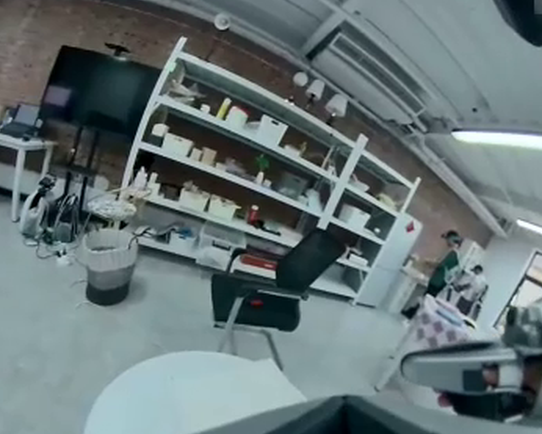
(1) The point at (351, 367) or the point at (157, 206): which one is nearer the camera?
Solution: the point at (351, 367)
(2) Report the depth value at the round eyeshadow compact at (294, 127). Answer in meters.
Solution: not in this picture
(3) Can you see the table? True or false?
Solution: true
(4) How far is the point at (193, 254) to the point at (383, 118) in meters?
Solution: 2.93 m
